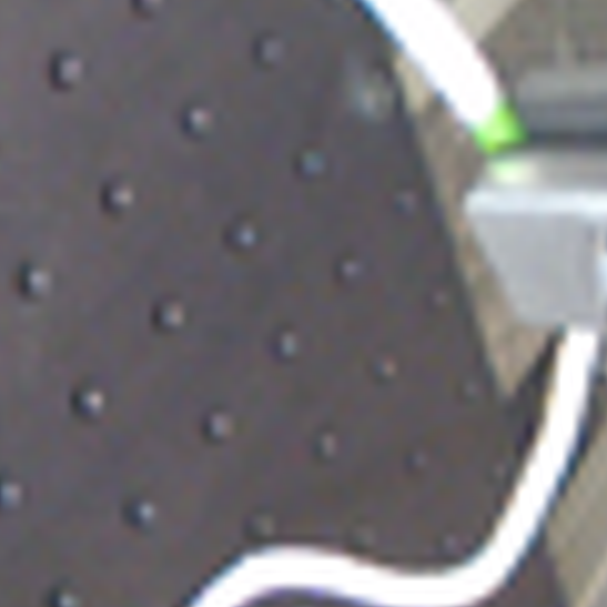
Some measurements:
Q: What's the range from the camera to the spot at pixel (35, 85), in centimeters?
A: 22.1
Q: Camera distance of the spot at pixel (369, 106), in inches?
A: 11.0
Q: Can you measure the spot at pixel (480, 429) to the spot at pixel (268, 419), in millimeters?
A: 78
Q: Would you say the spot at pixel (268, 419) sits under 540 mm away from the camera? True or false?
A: true
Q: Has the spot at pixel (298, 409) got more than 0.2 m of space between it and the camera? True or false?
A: true
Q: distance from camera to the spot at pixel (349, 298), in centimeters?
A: 27.9
